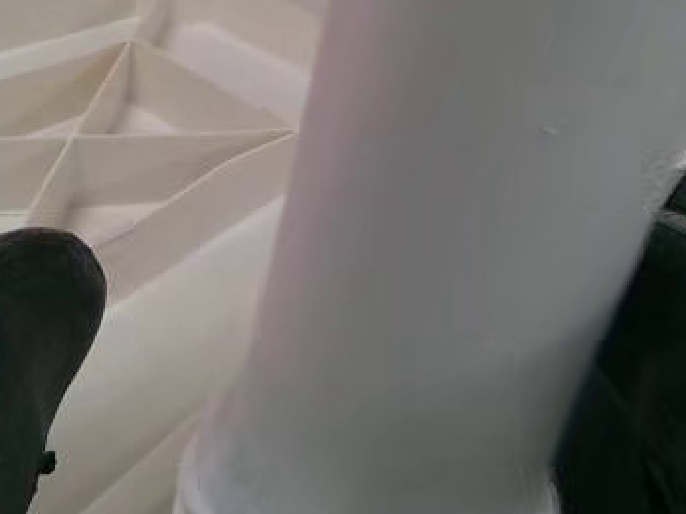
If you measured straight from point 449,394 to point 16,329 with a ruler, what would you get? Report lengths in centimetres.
4cm.

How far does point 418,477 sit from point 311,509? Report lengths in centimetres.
1cm.

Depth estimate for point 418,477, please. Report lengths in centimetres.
8cm.

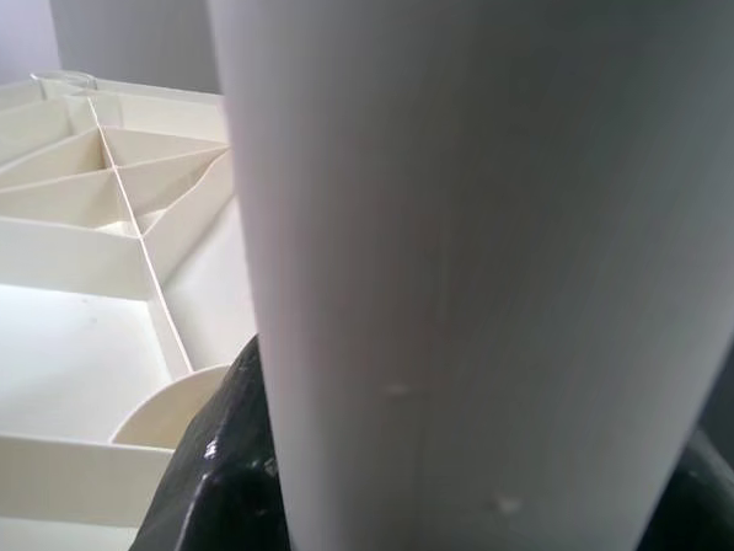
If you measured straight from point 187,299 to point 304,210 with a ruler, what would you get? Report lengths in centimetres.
24cm.

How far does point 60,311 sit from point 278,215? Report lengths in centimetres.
24cm.

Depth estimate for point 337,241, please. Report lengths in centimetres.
5cm.

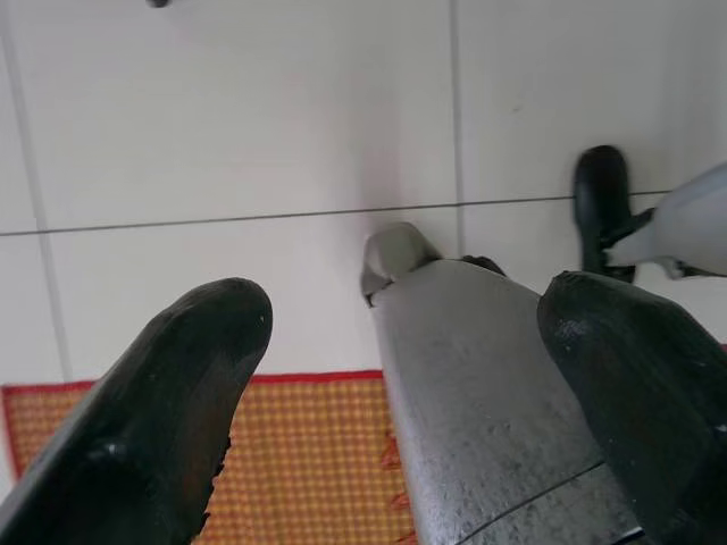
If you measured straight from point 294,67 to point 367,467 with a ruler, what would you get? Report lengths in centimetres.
57cm.

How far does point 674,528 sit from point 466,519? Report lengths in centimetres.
4cm.

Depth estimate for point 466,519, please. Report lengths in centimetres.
9cm.

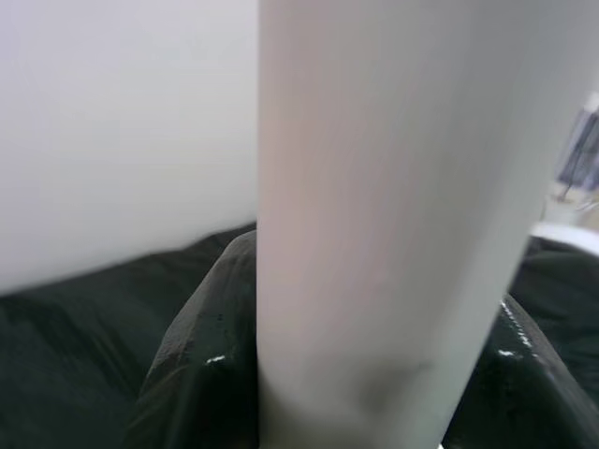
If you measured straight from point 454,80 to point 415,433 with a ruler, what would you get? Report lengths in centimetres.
5cm.

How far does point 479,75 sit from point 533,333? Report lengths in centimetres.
5cm.

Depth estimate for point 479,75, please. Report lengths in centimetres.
4cm.

